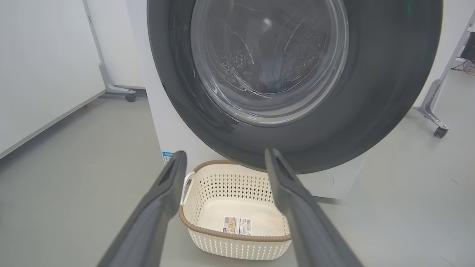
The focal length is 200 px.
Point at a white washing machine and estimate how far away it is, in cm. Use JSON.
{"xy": [286, 57], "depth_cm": 50.2}
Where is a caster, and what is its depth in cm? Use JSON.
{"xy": [440, 132], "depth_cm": 95.4}
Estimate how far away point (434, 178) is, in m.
0.74
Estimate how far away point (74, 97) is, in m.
1.04
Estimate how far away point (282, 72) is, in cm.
55.5
